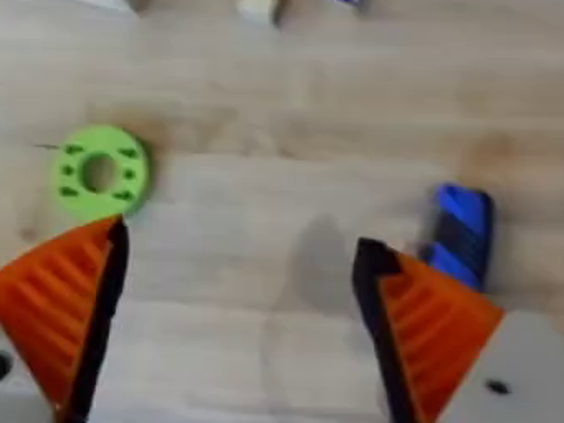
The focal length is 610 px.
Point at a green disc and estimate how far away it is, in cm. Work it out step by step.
Pixel: (101, 142)
Edges: (52, 173), (149, 173)
Size in pixels = 149 - 52 = 97 px
Actual size ≈ 9.0 cm
Distance from the camera = focal length · actual size / size in pixels = 610 · 9.0 / 97 = 56.6 cm
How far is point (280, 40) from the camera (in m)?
0.54
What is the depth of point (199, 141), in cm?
54.7
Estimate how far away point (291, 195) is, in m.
0.53
